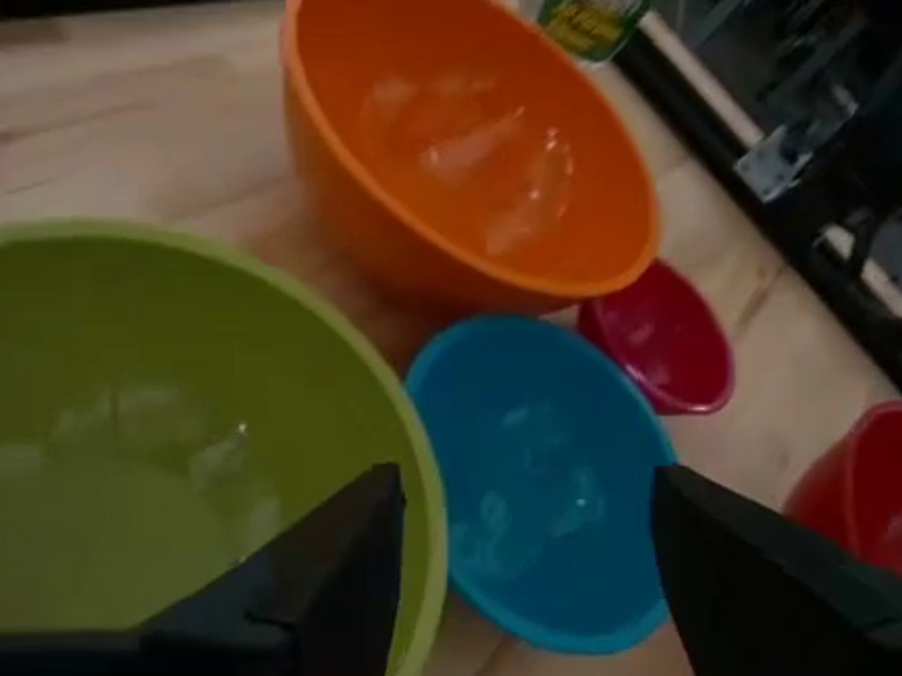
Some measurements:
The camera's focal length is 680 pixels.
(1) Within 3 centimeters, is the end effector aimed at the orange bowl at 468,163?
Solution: no
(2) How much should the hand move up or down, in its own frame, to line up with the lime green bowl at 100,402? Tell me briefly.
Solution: Move 4.1 centimeters down.
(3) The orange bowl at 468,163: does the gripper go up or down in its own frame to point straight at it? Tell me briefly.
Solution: The gripper should go up.
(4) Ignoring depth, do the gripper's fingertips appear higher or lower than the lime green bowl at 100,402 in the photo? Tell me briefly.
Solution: The gripper's fingertips are lower in the photo.
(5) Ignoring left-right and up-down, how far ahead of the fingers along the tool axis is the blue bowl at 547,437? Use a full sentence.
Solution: The blue bowl at 547,437 lies ahead of the gripper tips, along the gripper axis, by 22.7 centimeters.
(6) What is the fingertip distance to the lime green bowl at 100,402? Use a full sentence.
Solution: The lime green bowl at 100,402 is located 21.8 centimeters from the end effector's fingertips.
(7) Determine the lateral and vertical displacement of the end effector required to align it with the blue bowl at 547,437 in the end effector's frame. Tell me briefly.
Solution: You'd move 2.6 centimeters to the right and 9.4 centimeters down.
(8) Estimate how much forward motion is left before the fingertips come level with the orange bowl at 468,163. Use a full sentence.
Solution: The fingertips would come level with the orange bowl at 468,163 after a forward move of 34.4 centimeters.
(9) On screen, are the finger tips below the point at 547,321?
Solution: Yes.
